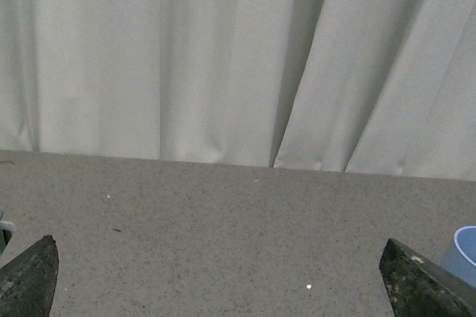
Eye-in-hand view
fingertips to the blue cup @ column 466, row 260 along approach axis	0.19 m
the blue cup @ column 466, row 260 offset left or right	0.26 m to the right
